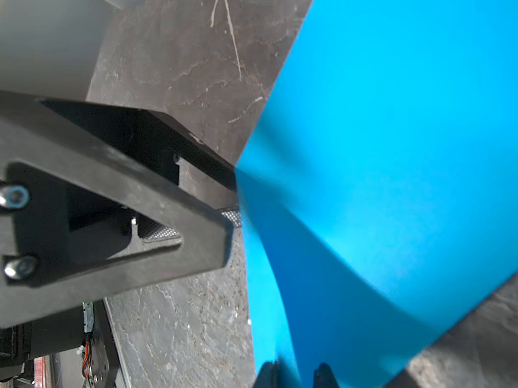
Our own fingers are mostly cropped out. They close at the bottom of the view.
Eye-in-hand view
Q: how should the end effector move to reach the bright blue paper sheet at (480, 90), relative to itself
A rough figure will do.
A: 49 millimetres right, then 81 millimetres up, then 17 millimetres forward.
